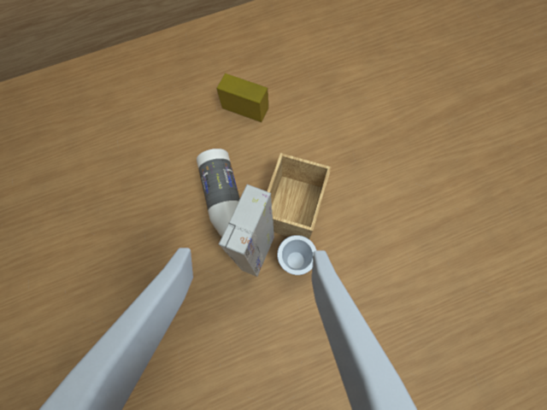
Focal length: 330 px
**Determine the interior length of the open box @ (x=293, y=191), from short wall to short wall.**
7.9 cm.

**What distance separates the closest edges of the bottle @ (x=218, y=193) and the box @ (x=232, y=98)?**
7.7 cm.

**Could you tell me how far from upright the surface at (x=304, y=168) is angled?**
0°.

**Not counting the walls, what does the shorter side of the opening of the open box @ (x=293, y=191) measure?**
6.0 cm.

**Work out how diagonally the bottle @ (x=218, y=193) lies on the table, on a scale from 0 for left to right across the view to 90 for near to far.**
74°.

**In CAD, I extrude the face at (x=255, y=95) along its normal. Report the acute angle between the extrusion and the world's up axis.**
0°.

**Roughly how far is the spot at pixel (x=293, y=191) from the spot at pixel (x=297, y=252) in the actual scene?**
8.7 cm.

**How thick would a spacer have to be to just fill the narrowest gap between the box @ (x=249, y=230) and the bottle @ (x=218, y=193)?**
0.7 cm.

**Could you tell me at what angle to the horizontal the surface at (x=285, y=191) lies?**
0°.

